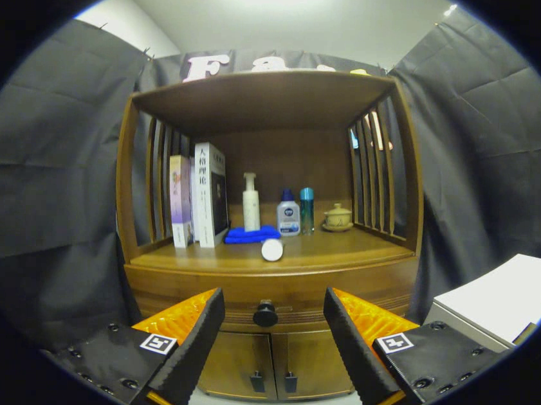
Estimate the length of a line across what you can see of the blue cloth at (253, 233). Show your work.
Physical size ≈ 12.9 cm
Opposite edges: (225, 236), (278, 232)
Size in the image = sqrt((278 - 225)^2 + (236 - 232)^2) = 53 px
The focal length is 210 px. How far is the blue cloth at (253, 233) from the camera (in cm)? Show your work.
Depth = focal length * physical size / size in the image = 210 * 12.9 / 53 = 51.1 cm
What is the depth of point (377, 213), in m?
0.487
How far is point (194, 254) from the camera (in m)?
0.392
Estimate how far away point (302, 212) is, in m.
0.565
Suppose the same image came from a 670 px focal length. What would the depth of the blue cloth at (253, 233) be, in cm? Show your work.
Depth = focal length * physical size / size in the image = 670 * 12.9 / 53 = 163.1 cm
